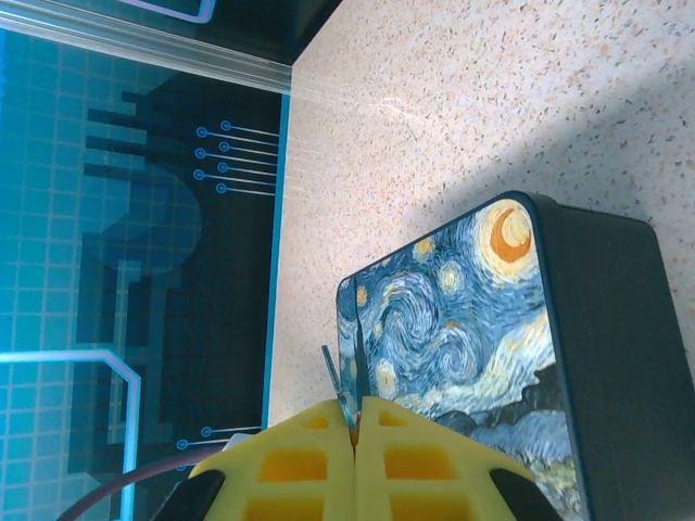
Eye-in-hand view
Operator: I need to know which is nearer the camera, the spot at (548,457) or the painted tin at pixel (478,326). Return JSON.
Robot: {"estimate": "spot at (548,457)"}
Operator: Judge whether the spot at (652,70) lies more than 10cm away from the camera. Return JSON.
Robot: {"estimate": true}
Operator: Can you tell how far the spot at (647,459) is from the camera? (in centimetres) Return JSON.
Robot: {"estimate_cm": 14.1}
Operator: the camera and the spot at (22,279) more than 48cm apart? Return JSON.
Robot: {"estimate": true}
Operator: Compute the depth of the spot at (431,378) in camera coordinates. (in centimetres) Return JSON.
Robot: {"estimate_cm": 19.5}
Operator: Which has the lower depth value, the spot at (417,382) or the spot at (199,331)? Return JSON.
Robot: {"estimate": "spot at (417,382)"}
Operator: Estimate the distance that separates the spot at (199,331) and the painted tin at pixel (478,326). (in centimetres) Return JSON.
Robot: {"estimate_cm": 65.1}
